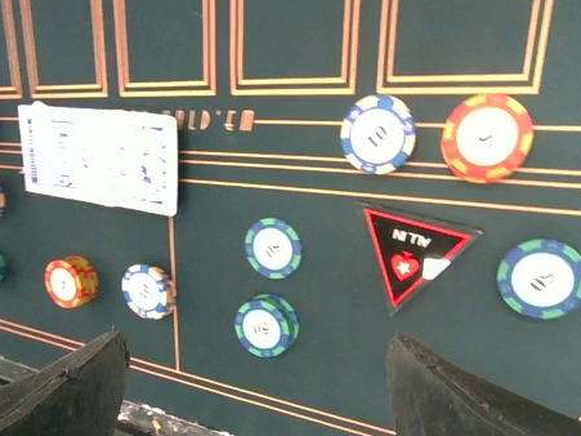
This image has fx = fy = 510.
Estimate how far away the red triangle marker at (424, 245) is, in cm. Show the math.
Actual size ≈ 5.7 cm
Edge pixels: (378, 259), (481, 230)
Apparent size = √((481 - 378)² + (259 - 230)²) = 107 px
Depth = focal length × actual size / apparent size = 510 × 5.7 / 107 = 27.2 cm
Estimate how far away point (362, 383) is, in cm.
32.7
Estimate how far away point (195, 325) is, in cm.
38.0
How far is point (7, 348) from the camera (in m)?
0.503
